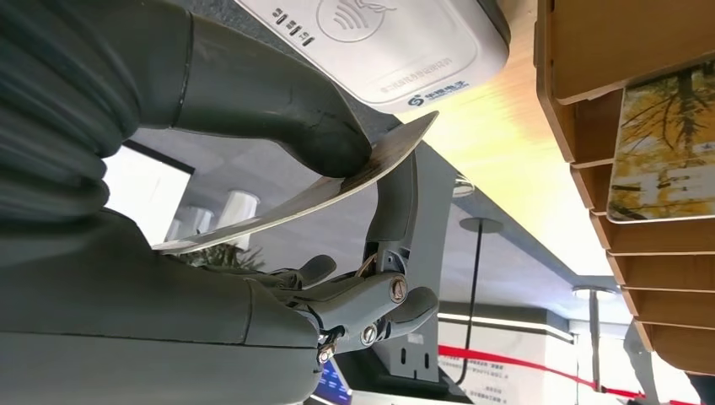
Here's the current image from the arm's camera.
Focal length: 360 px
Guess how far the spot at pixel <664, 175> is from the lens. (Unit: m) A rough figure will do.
It's 0.09m away.
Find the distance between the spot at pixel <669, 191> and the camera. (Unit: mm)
About 82mm.
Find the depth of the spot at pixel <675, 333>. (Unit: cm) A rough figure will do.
Somewhere near 19cm.
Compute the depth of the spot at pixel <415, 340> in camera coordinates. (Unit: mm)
I'd estimate 1267mm.
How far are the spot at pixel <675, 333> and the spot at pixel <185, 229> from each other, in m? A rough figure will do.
Around 3.86m.
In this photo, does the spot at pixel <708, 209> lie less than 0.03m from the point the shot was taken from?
no
